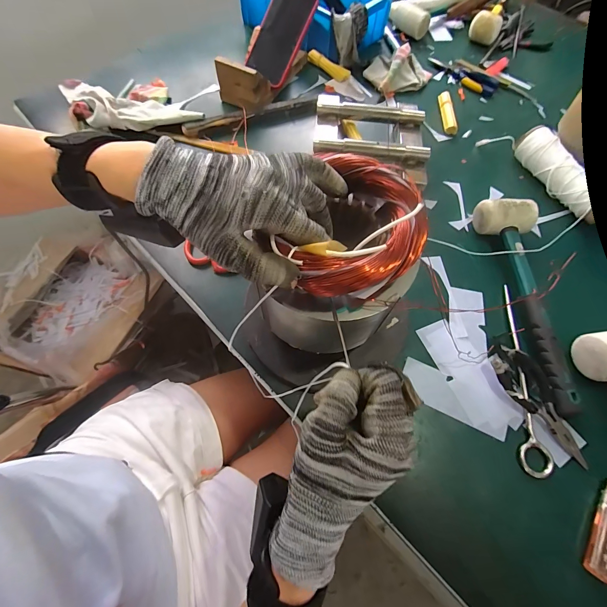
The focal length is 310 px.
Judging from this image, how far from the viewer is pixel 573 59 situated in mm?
681

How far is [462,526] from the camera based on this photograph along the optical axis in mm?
299

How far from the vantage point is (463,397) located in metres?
0.347

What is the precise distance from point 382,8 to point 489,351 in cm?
67.2

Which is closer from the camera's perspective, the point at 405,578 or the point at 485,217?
the point at 485,217

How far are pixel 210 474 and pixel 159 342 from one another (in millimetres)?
687

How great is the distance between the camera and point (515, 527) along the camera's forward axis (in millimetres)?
293

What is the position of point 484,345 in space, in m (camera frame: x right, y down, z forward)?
(0.220, 0.051, 0.377)

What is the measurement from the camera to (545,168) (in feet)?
1.576

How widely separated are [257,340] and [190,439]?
232 mm

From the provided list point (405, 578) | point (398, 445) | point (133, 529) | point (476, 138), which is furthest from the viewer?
point (405, 578)

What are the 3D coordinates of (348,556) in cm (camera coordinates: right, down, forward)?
(11.8, 65.8, 80.7)

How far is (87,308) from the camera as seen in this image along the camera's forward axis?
2.917 ft

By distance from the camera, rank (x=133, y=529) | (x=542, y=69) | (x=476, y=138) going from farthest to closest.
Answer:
(x=542, y=69) > (x=476, y=138) > (x=133, y=529)

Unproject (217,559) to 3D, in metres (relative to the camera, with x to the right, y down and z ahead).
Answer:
(-0.108, 0.319, 0.387)

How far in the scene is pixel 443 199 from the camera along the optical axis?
48.8 centimetres

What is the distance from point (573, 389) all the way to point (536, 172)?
1.141ft

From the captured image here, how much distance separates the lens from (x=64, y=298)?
0.897m

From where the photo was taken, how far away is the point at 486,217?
42.2 cm

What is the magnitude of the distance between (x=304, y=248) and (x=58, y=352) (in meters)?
0.874

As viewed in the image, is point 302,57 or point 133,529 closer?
point 133,529

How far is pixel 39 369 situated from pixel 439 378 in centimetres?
85.5
